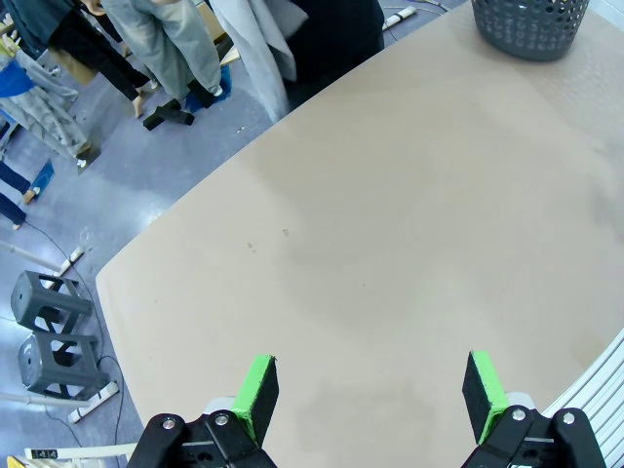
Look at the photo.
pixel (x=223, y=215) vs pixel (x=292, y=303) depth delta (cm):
8.4
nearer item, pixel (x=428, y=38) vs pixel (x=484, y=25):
pixel (x=484, y=25)
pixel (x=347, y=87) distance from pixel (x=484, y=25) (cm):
27.0
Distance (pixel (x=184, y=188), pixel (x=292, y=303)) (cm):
153.9
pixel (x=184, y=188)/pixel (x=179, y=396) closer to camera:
pixel (x=179, y=396)
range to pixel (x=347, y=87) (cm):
55.9
